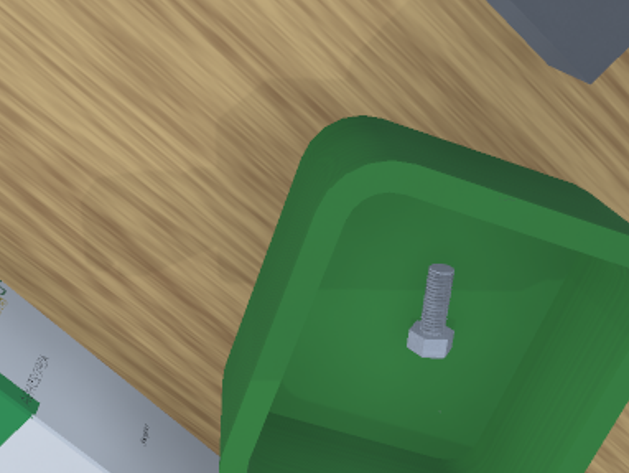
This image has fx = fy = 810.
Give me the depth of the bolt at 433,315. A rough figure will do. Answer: ~0.25 m.
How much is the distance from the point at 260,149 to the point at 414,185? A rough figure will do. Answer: ~0.06 m.
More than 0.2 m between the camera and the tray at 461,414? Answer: Yep.
